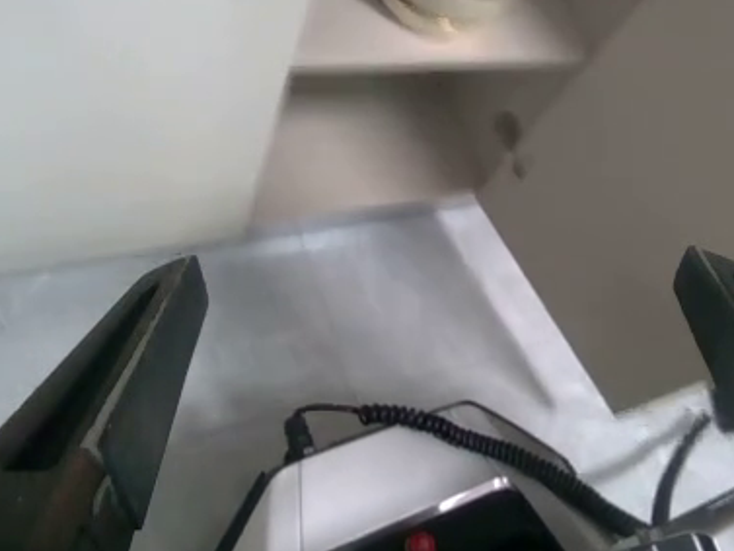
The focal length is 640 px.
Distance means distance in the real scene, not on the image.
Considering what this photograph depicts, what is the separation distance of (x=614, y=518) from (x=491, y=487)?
16.0 centimetres

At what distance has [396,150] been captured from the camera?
3.085 feet

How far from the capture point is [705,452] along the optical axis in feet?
3.47

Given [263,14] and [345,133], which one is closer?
[263,14]

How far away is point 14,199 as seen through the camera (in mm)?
610

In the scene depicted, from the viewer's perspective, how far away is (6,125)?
51.8 centimetres

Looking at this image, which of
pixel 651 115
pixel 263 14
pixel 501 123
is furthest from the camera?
pixel 501 123

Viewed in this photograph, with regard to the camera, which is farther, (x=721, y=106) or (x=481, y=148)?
(x=481, y=148)

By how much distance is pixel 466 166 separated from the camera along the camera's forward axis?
0.97 m

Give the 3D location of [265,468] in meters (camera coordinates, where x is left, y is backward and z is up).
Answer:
(0.130, -0.819, -0.249)

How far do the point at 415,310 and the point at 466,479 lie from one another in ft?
1.29

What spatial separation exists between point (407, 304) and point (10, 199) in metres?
0.57

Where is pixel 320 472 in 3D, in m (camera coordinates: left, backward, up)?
(0.044, -0.594, -0.185)

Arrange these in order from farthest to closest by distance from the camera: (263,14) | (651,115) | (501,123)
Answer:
1. (501,123)
2. (651,115)
3. (263,14)

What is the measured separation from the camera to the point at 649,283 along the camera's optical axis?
753 mm

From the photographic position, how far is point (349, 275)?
0.99 metres

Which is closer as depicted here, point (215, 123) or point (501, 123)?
point (215, 123)

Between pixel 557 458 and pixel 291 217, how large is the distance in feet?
1.46

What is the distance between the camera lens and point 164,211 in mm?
721

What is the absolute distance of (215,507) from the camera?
782 mm

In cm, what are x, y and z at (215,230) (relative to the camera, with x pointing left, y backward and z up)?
(18.8, -80.5, 5.5)

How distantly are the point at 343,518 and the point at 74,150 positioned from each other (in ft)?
1.34

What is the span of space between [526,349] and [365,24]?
0.60 metres
